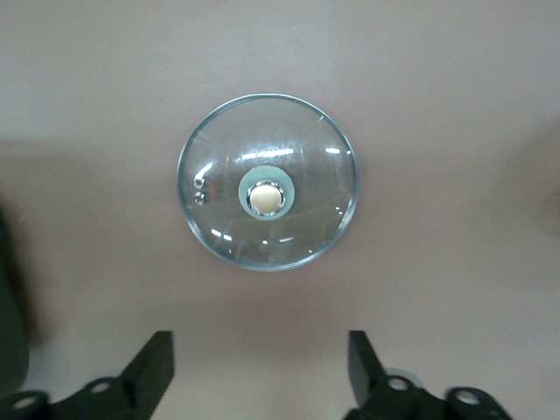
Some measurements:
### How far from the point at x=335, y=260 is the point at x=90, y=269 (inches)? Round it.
14 inches

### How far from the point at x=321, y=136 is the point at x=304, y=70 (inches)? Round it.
3 inches

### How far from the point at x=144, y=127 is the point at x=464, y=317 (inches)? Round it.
21 inches

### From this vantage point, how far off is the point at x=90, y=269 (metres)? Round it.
0.48 metres

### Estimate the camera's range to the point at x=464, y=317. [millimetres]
521 millimetres

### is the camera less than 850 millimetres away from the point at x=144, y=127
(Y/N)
Y

